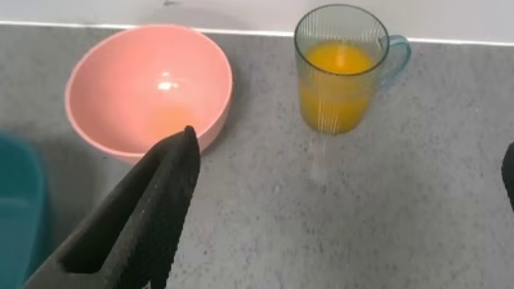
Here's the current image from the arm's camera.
Compute the norm of the vector from the pink bowl at pixel (151, 80) to the cup at pixel (351, 56). I need it in millimetres.
Answer: 207 mm
Does the liquid at pixel (336, 94) fit in 30 mm of space side to side?
Answer: nope
gripper aperture needed for the cup? I need it in millimetres.
Answer: 91 mm
